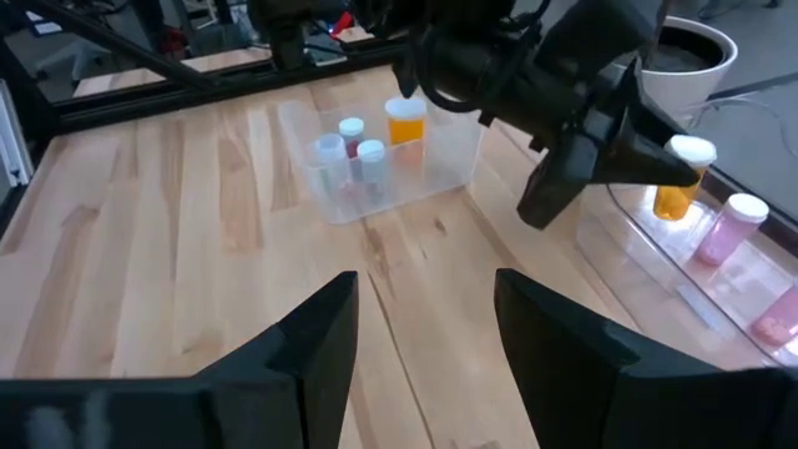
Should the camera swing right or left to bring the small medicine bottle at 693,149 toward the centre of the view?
right
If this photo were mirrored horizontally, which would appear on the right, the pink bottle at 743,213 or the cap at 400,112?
the cap
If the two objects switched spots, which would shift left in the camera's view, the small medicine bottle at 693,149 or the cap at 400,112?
the small medicine bottle
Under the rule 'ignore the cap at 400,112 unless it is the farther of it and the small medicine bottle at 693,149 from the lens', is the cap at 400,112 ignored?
no
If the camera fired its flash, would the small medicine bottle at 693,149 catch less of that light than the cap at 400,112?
no
